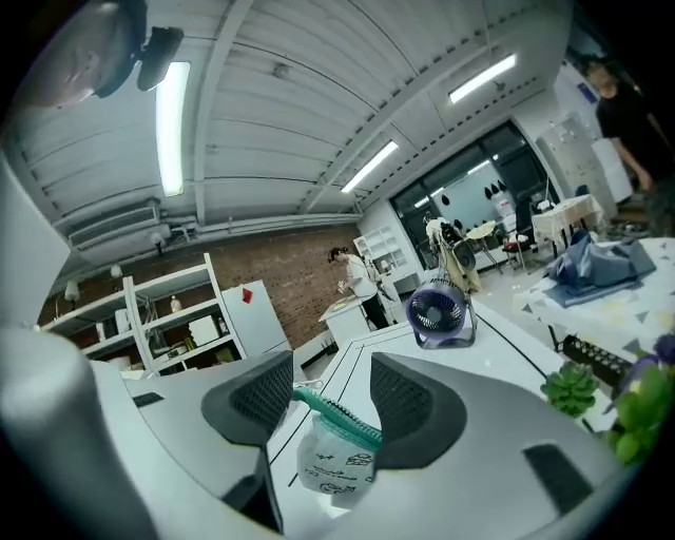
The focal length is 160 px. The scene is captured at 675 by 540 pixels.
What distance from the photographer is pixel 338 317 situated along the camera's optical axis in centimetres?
193.7

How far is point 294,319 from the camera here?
256.9cm

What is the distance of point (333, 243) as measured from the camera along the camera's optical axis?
363.1 centimetres

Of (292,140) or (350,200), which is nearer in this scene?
(292,140)

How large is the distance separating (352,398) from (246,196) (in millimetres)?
2756

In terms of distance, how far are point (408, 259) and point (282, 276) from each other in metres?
2.745

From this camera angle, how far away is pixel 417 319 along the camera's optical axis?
0.402 meters

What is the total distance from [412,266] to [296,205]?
9.386 ft

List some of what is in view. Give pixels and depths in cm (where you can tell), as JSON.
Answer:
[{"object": "pouch", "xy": [338, 462]}, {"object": "teal zipper", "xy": [338, 417]}, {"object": "brick wall", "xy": [289, 275], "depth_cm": 276.2}]

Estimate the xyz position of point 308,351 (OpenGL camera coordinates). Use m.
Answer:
(-0.418, -1.294, -2.485)

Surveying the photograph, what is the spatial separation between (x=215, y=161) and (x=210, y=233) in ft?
3.298

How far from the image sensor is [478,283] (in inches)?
80.84

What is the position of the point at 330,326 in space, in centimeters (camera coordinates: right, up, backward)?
(-3.8, -65.8, -194.3)

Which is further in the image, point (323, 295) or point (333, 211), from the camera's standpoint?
point (333, 211)

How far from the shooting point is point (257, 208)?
8.394 ft

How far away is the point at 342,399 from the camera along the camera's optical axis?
35.2 centimetres

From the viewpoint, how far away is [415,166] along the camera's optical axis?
9.420 ft

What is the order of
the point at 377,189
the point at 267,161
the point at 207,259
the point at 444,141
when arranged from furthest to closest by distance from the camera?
the point at 377,189, the point at 444,141, the point at 267,161, the point at 207,259
